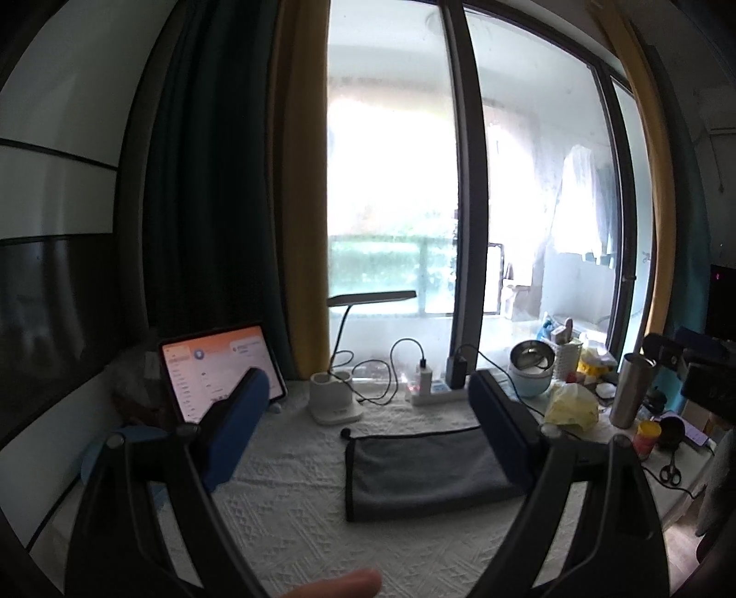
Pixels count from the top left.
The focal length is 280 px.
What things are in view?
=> A tablet, a desk lamp, a grey cloth, a power strip, a metal tumbler, scissors, bowls and curtains are in view.
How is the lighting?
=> The window is overexposed by bright daylight, while the room's edges are dark.
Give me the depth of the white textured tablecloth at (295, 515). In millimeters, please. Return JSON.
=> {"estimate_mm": 286}
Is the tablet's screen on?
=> Yes, it's lit up.
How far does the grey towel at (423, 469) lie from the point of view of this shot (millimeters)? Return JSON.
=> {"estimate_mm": 384}
